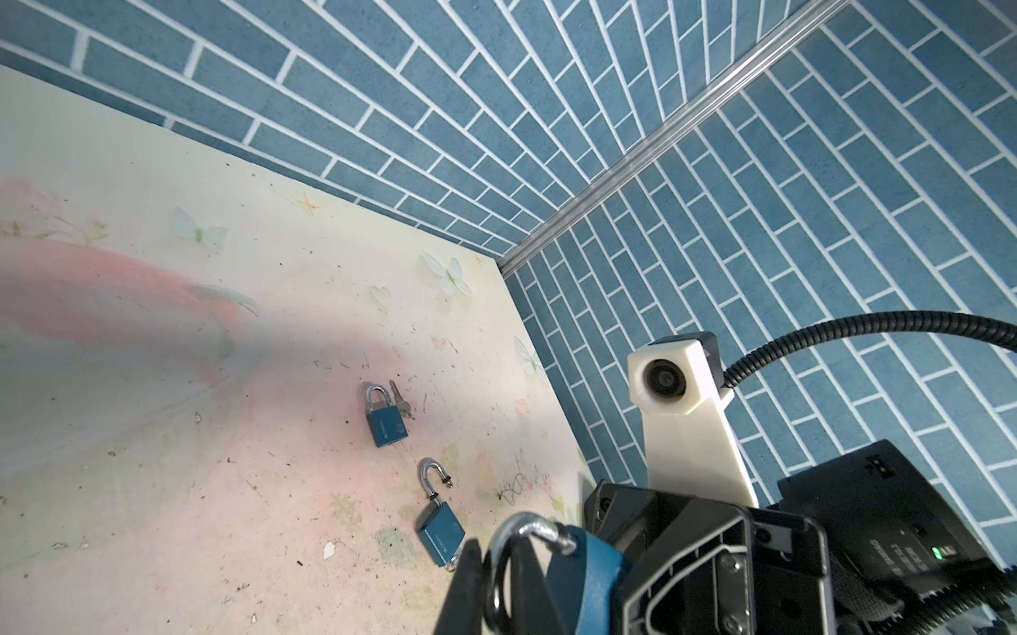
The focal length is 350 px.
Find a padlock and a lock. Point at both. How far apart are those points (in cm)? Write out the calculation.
Padlock: at (386, 424), depth: about 37.1 cm
Lock: at (439, 532), depth: about 35.7 cm
Gap across the image: about 11.3 cm
Depth gap = 37.1 - 35.7 = 1.4 cm
Straight-line distance = sqrt(gap across the image^2 + depth gap^2) = sqrt(11.3^2 + 1.4^2) = 11.4 cm
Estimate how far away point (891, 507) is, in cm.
16.8
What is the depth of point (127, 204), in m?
0.292
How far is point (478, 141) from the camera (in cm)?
53.2
